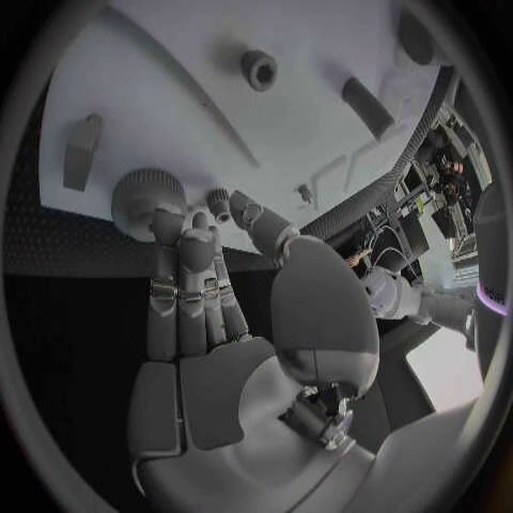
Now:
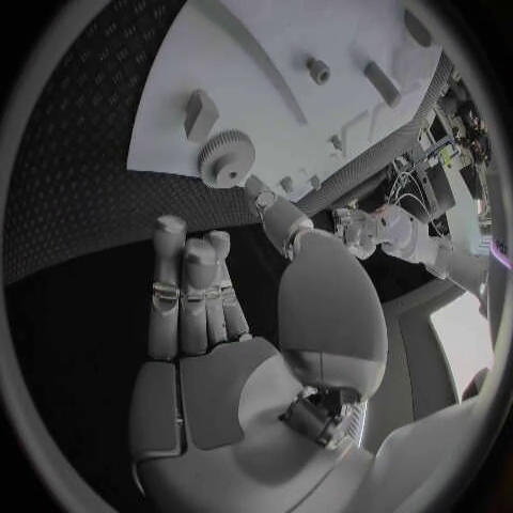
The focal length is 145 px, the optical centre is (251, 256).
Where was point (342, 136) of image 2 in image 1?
[312, 186]
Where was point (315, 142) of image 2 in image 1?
[278, 191]
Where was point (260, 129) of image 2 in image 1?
[192, 169]
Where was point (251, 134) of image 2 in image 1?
[181, 173]
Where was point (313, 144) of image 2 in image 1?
[275, 194]
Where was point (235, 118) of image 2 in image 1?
[151, 151]
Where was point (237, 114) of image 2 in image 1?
[154, 147]
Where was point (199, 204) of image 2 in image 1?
[133, 252]
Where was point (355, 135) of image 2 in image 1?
[328, 185]
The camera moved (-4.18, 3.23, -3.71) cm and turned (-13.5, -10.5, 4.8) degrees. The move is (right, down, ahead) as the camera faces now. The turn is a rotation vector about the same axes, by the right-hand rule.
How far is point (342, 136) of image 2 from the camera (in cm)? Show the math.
Match in image 1: (312, 186)
Lens distortion: too large to triangulate
Depth ≈ 17.8 cm
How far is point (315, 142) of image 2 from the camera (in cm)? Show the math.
Match in image 1: (278, 191)
Lens distortion: too large to triangulate
Depth ≈ 17.9 cm
